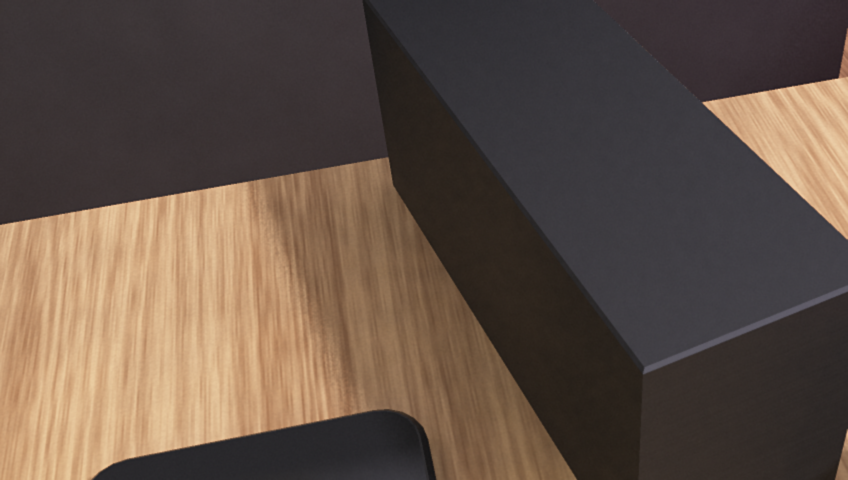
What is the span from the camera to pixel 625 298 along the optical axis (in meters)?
0.19

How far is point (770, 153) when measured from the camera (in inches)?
11.88

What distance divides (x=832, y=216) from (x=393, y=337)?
115mm

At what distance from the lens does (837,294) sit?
0.18 meters

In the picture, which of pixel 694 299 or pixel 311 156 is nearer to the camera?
pixel 694 299

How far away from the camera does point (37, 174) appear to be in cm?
50.8

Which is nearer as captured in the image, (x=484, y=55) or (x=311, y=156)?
(x=484, y=55)

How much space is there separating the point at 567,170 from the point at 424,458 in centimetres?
6.8

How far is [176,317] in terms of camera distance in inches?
11.05

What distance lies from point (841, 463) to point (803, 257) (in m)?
0.06

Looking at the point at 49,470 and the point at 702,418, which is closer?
the point at 702,418

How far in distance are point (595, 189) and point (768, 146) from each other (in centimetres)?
11.7

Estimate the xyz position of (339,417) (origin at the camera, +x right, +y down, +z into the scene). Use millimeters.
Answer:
(-18, 39, 242)

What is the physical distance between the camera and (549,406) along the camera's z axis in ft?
0.77

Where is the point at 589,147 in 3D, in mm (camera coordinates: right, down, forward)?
(32, -18, 216)

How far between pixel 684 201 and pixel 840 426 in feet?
0.18

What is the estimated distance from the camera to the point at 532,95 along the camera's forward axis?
0.755 feet

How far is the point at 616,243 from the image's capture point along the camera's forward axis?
0.20 meters

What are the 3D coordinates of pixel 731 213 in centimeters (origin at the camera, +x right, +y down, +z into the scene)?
(5.5, -0.5, 19.8)

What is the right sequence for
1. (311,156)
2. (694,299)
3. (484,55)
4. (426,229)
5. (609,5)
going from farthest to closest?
(311,156) > (609,5) > (426,229) > (484,55) > (694,299)

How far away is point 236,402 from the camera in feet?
0.85

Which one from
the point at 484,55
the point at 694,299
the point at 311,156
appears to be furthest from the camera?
the point at 311,156

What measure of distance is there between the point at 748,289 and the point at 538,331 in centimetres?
5.0
